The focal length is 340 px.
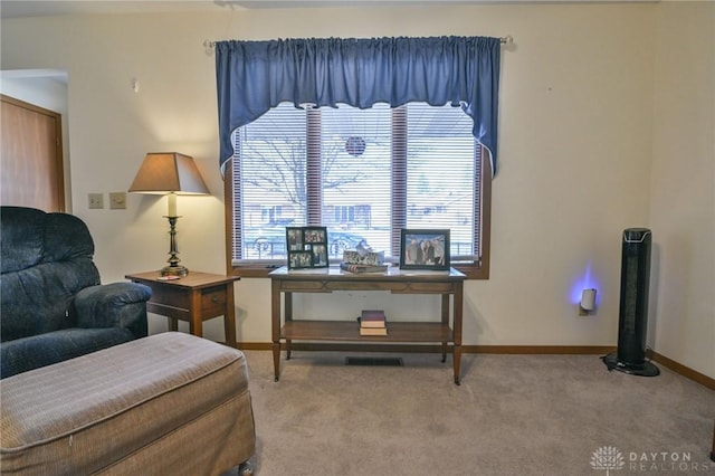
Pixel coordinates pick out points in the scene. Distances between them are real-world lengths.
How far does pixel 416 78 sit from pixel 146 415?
2.38 meters

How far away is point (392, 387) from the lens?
81.7 inches

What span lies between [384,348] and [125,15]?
3.14m

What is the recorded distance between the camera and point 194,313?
2.07 meters

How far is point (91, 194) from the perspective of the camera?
262 centimetres

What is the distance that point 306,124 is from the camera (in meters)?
2.59

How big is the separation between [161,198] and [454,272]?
2.21 meters

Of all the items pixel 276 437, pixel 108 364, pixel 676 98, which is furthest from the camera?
pixel 676 98

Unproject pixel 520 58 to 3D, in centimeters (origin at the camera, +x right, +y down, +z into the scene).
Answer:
(116, -128, 245)

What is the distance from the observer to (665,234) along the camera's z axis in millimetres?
2371

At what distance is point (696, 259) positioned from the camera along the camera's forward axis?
2150mm

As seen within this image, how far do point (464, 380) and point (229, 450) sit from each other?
1450mm

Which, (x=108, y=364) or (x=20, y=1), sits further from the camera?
(x=20, y=1)

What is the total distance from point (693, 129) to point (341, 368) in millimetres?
2754

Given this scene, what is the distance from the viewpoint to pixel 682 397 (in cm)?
195

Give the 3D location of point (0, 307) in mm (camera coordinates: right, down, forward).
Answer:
(-1728, 338, 1657)

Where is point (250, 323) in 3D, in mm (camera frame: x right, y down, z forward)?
(-828, 663, 2656)

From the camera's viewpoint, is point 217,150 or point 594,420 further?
point 217,150

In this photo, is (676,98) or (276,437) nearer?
(276,437)

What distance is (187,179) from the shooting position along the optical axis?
90.7 inches

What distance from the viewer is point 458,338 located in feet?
6.85

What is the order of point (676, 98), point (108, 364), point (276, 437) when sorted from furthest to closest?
point (676, 98), point (276, 437), point (108, 364)

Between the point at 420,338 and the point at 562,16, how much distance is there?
2.46 meters
